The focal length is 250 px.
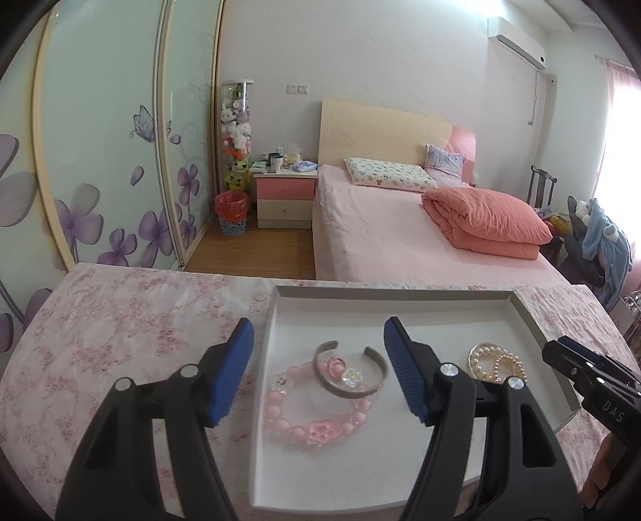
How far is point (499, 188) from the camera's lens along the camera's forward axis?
7.014 feet

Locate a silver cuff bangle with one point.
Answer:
(351, 391)

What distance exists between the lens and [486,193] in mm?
1088

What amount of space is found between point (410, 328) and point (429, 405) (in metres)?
0.204

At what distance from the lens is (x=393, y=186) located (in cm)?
159.6

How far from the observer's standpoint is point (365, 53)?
1.437m

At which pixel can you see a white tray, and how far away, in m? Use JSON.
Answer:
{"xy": [521, 317], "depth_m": 0.243}

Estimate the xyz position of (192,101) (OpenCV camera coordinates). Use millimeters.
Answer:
(-850, -1075, 1229)

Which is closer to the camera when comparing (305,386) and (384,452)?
(384,452)

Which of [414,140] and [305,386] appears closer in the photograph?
[305,386]

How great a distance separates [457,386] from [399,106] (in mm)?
2219

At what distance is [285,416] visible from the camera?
6.36 inches

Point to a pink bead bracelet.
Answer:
(317, 429)

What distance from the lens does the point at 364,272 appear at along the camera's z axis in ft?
2.784

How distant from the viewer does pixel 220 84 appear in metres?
1.486

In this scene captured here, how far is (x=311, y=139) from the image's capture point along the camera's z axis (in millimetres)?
1854

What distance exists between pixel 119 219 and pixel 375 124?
6.144 ft

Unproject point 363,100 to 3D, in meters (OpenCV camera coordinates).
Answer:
(0.362, -1.316, 1.678)

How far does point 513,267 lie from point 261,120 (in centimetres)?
201.8

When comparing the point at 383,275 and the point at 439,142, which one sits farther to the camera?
the point at 439,142

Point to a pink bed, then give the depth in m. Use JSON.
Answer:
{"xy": [401, 241], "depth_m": 1.047}
